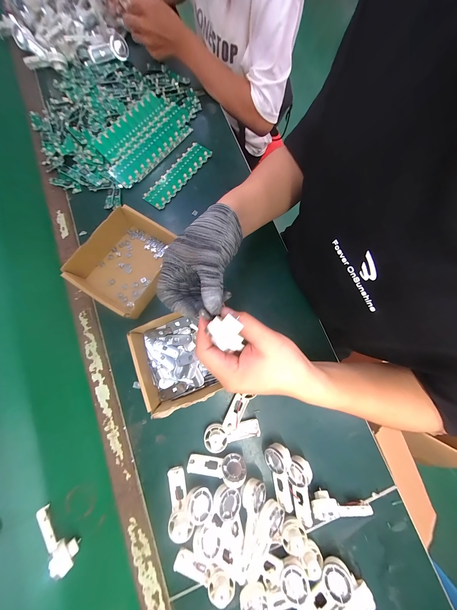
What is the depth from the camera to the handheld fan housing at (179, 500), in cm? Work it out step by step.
Edges: (180, 466), (180, 544)
True size across the view ~ 12.5 cm
Size in the image = 544 - 466 = 78 px
Focal length ~ 200 px
Distance from the camera = focal length * true size / size in the image = 200 * 12.5 / 78 = 32.1 cm
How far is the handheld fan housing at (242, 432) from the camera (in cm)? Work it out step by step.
Edges: (204, 443), (258, 420)
True size across the view ~ 9.8 cm
Size in the image = sqrt((258 - 204)**2 + (443 - 420)**2) = 59 px
Distance from the camera = focal length * true size / size in the image = 200 * 9.8 / 59 = 33.2 cm
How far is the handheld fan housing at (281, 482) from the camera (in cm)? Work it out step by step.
Edges: (273, 443), (293, 511)
True size across the view ~ 11.7 cm
Size in the image = sqrt((293 - 273)**2 + (511 - 443)**2) = 71 px
Distance from the camera = focal length * true size / size in the image = 200 * 11.7 / 71 = 33.0 cm
